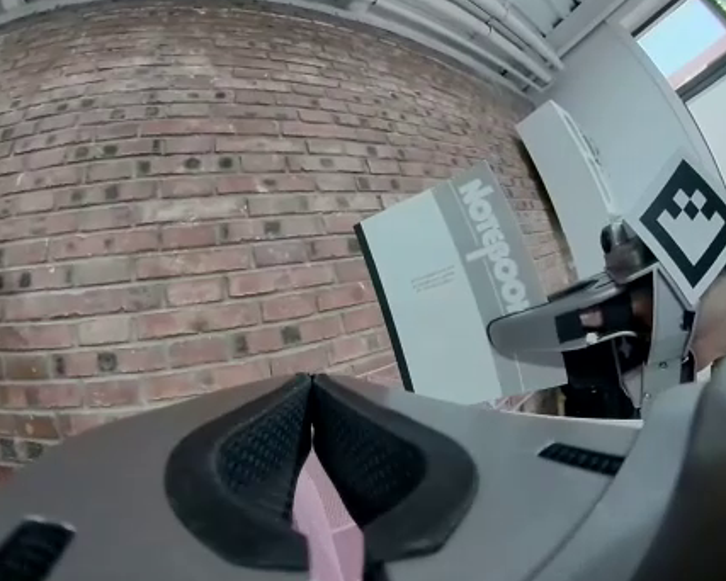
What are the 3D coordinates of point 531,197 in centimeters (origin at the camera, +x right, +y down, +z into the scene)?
(91.0, -45.2, 123.3)

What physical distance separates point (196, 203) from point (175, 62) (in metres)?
0.523

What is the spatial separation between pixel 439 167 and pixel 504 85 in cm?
172.1

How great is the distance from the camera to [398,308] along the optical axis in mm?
251

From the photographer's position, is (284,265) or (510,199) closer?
(284,265)

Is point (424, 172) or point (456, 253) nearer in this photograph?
point (456, 253)

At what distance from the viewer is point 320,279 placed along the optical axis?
57.1cm

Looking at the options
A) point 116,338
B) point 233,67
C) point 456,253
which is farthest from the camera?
point 233,67

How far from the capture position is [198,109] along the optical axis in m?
0.470

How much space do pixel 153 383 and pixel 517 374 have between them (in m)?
0.541

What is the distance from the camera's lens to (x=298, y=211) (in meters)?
0.570

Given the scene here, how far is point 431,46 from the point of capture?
1.202 meters

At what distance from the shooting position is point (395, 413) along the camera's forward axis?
0.082 meters

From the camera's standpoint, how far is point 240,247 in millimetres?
491

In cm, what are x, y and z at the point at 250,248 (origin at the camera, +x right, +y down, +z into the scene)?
(-23.6, -8.5, 50.2)

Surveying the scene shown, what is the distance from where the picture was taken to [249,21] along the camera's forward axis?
596 millimetres

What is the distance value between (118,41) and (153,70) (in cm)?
24.6

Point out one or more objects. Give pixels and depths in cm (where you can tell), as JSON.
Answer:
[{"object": "daylit window", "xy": [709, 24]}, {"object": "notebook", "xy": [461, 286], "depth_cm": 22.4}]
